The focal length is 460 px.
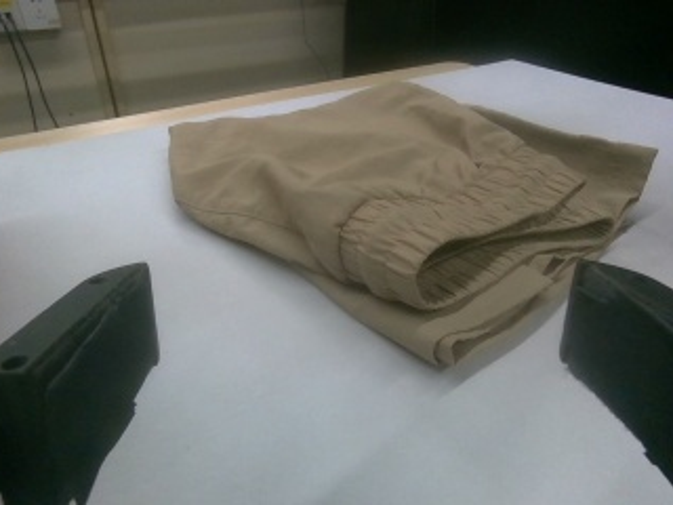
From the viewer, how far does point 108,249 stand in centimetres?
24.8

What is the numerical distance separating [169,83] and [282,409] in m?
1.513

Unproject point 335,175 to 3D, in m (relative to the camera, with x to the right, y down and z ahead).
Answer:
(-0.001, -0.045, 0.267)

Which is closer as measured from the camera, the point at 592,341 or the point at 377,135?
the point at 592,341

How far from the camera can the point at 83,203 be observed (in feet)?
0.946

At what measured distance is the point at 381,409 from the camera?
0.174 metres

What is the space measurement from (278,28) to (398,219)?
5.261 ft

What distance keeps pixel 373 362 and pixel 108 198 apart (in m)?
0.211

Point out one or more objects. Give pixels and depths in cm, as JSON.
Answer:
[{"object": "garment", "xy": [394, 200], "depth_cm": 22.8}]

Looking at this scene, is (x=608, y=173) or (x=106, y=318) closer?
(x=106, y=318)

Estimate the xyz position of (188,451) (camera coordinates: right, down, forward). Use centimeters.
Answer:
(-5.2, 6.9, 15.5)

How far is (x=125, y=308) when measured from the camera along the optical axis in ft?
0.255

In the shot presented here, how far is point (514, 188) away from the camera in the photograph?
27.5 centimetres

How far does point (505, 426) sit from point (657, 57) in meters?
0.999

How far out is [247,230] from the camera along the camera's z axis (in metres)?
0.248

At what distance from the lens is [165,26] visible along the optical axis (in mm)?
1359

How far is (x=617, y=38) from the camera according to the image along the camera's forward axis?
3.153 feet

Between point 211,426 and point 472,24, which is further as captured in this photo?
point 472,24
